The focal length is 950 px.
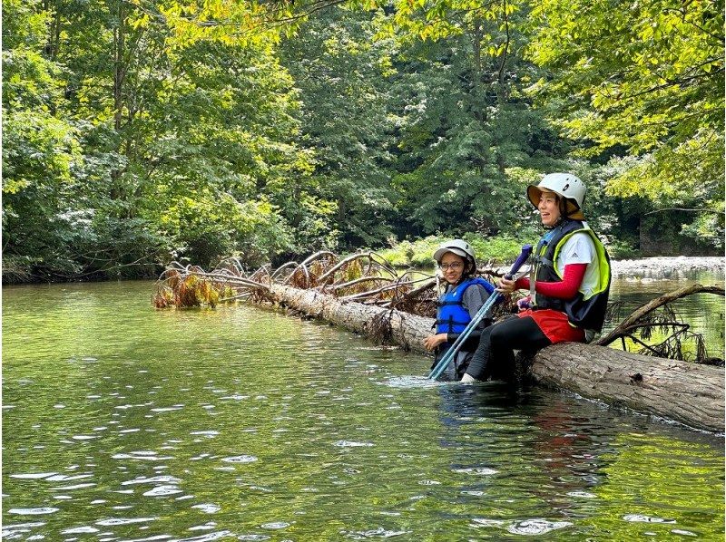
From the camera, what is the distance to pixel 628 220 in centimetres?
4481

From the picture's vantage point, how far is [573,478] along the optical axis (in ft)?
14.9

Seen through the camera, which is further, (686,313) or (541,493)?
(686,313)

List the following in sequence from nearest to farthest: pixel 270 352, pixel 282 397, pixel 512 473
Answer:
pixel 512 473
pixel 282 397
pixel 270 352

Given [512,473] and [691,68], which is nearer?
[512,473]

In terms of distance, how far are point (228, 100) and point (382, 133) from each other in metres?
15.3

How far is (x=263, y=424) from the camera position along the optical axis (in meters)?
6.17

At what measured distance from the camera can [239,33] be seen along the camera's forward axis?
33.3ft

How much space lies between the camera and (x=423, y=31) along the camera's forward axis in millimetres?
10711

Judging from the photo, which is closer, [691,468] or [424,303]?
[691,468]

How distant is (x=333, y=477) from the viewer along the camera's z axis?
4695mm

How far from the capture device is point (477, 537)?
12.0ft

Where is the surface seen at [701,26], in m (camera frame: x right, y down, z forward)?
(3.69, -2.67, 10.41)

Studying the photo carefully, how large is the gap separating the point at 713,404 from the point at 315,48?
127ft

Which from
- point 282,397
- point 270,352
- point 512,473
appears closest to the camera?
point 512,473

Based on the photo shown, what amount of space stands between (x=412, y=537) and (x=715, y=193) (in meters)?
34.3

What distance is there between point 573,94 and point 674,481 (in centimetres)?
1057

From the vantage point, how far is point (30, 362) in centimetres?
967

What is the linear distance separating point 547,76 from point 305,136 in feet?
38.7

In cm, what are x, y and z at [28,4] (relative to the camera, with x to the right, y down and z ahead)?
(-898, -718, 2564)

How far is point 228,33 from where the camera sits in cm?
1007

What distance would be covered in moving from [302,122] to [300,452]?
121 feet

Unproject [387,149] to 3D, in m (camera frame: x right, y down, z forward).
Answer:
(1.22, -6.20, 48.44)
